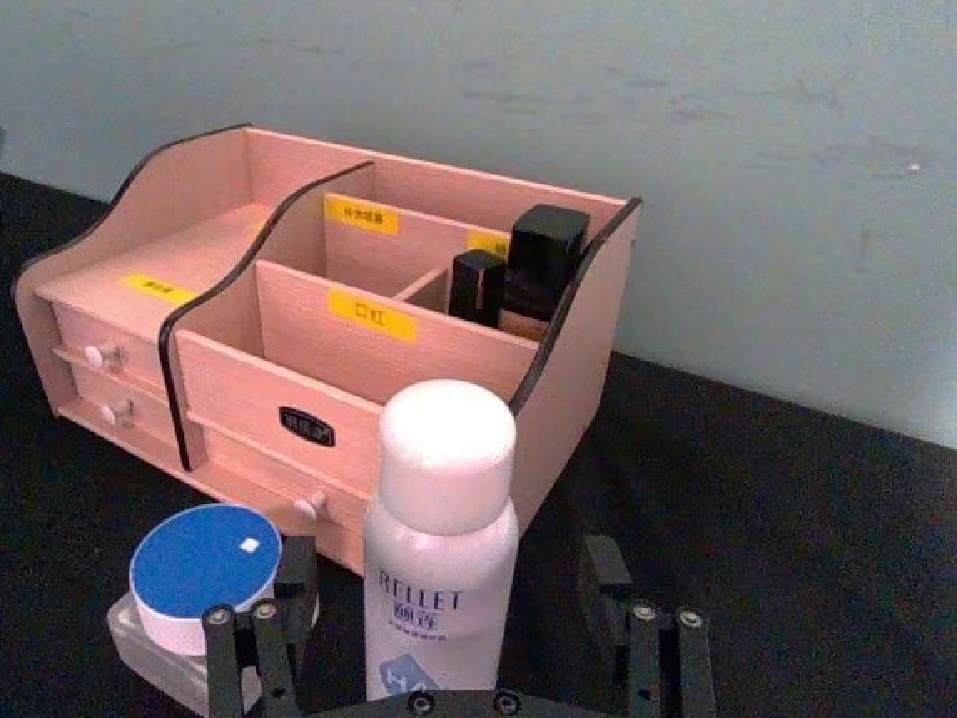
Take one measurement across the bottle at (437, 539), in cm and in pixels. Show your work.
True size ≈ 4.1 cm
Endpoints: (364, 539), (516, 539)
Size in pixels = 516 - 364 = 152 px
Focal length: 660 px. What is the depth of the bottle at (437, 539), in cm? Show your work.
Distance = focal length × true size / size in pixels = 660 × 4.1 / 152 = 17.8 cm
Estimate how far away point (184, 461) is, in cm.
34.4
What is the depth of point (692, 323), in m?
0.455
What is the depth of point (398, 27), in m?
0.464
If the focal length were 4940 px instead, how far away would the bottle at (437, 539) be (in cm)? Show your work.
Distance = focal length × true size / size in pixels = 4940 × 4.1 / 152 = 133.2 cm
